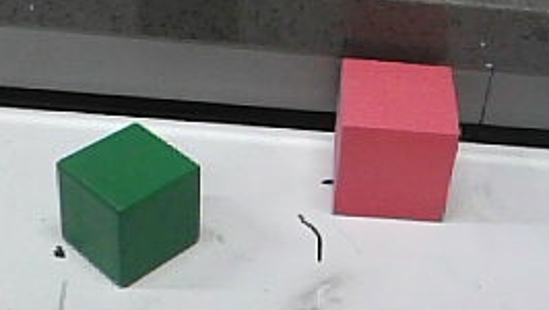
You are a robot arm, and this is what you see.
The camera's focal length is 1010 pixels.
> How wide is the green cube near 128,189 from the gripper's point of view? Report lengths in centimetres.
7.5
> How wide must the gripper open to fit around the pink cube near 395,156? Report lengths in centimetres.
5.9
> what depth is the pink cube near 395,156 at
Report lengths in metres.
0.507
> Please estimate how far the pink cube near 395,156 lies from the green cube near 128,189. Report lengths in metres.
0.132
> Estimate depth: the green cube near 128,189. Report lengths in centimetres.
46.1
